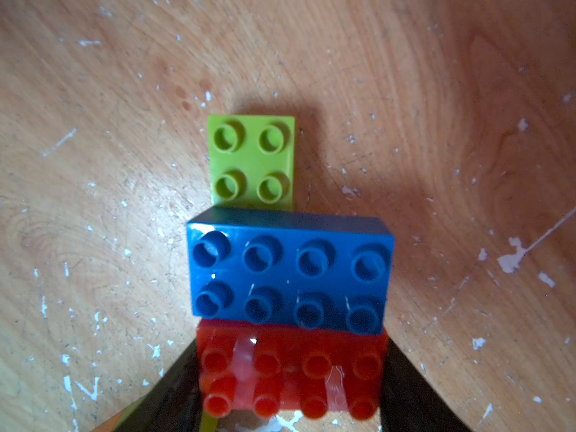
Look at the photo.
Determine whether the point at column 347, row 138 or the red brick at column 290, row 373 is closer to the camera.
red brick at column 290, row 373
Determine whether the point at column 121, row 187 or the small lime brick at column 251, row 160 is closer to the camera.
small lime brick at column 251, row 160
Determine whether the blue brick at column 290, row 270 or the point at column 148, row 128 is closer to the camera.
blue brick at column 290, row 270
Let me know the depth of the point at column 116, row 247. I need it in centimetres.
12.5
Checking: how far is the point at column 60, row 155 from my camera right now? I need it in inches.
4.5
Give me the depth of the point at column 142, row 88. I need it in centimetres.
10.6
